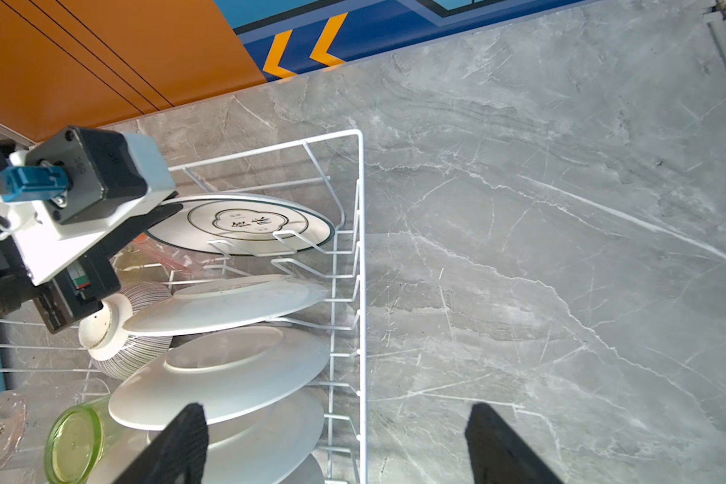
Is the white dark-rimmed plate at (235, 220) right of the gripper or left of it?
left
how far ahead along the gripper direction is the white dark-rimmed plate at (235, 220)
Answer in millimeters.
199
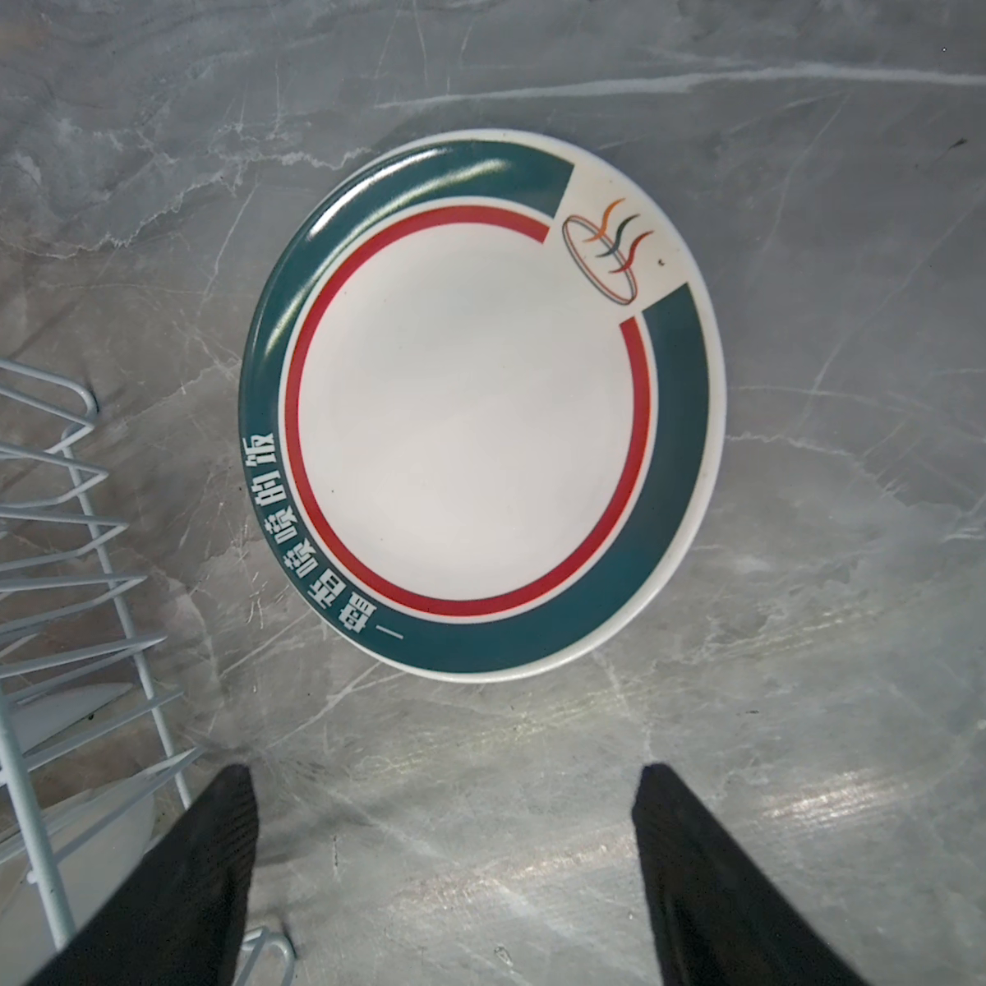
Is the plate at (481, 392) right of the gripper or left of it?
right
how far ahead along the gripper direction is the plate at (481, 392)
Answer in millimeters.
137
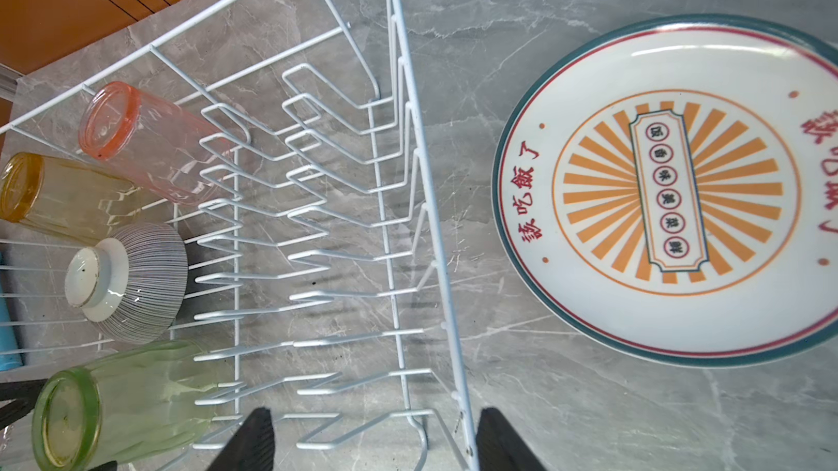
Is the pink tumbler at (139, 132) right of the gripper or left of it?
left
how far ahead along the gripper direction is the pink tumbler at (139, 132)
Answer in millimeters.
216
